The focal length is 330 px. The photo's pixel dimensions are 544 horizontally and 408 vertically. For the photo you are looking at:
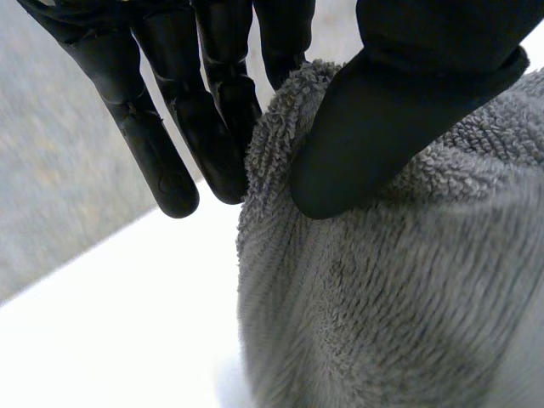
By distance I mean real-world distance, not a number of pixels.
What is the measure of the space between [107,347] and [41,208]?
1.039ft

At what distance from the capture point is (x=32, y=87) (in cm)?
52.4

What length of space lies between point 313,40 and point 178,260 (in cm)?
54.3

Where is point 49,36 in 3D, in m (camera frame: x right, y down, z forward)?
(-0.350, -0.268, 0.518)

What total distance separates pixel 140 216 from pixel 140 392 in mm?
370

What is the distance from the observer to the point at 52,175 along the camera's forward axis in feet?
1.853

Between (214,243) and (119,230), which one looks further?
(119,230)

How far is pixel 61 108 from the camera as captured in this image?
1.797ft

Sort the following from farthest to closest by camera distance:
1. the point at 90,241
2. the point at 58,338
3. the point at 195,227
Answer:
the point at 90,241 → the point at 195,227 → the point at 58,338

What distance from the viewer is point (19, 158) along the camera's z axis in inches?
21.25

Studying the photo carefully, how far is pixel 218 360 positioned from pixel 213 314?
5.7 cm

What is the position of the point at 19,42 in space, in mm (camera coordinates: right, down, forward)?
(-386, -250, 504)

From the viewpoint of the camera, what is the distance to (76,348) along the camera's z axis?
1.317 feet

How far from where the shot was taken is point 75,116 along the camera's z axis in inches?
22.01

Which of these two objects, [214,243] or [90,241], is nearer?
[214,243]

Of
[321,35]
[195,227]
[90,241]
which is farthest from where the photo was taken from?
[321,35]

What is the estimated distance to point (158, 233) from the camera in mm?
555

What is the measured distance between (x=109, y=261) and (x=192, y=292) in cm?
20.6

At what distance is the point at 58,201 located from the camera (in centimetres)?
57.8

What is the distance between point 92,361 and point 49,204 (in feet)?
1.050

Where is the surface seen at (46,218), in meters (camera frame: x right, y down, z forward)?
(-0.395, 0.020, 0.576)

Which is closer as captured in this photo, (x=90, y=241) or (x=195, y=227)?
(x=195, y=227)

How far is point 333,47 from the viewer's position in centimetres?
74.1
